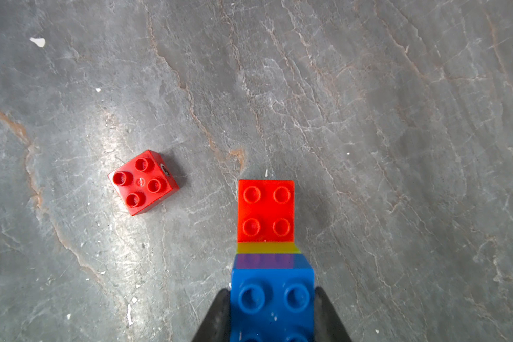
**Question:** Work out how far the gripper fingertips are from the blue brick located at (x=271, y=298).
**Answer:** The fingertips are 1.5 centimeters from the blue brick located at (x=271, y=298).

